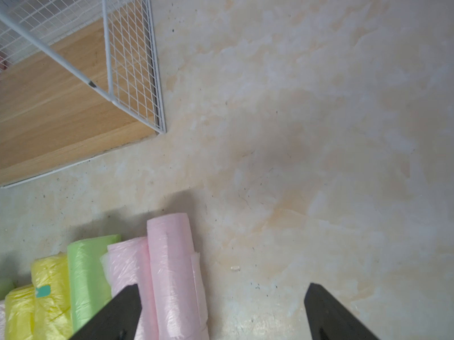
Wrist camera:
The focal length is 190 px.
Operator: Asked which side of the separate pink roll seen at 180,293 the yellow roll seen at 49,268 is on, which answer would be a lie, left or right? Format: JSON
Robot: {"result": "right"}
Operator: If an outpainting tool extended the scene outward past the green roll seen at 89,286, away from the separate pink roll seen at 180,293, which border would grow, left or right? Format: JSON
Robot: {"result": "left"}
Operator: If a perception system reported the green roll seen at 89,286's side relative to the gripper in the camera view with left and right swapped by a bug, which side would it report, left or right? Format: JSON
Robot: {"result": "right"}
